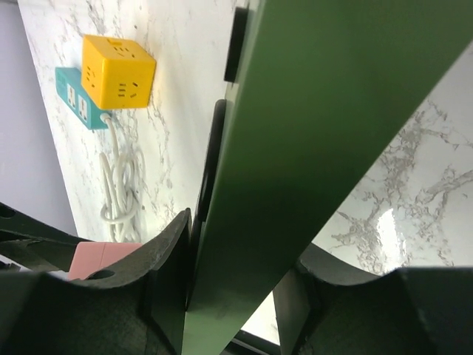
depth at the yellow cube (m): 0.30
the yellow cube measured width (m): 0.08
